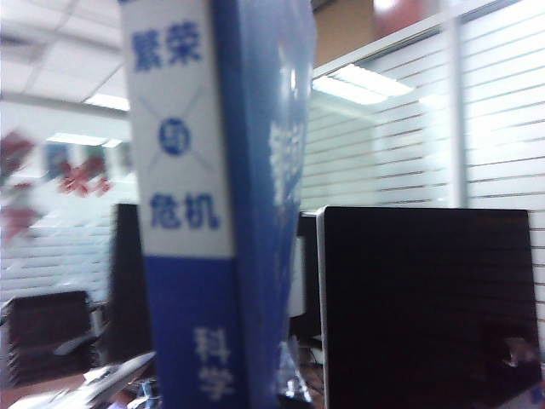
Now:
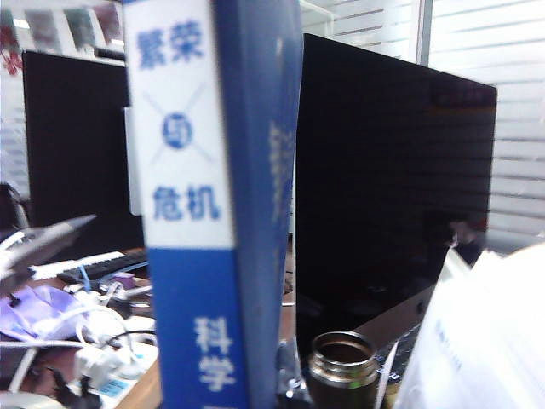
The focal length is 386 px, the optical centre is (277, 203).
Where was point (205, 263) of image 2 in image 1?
moved
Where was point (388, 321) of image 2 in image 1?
out of view
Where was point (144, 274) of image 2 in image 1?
hidden
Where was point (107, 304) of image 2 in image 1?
out of view
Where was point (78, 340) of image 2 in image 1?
out of view
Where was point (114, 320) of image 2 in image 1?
out of view
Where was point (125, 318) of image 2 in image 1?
out of view
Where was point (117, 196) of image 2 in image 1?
hidden
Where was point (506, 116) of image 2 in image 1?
out of view
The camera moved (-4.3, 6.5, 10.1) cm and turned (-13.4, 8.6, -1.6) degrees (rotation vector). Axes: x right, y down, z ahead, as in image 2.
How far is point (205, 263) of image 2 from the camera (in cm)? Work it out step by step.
Same point in image 1: it moved, so can't triangulate
Depth by eye ≈ 6.4 cm
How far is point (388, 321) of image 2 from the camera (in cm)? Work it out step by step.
Same point in image 1: out of view, so can't triangulate
Depth by eye ≈ 59.2 cm
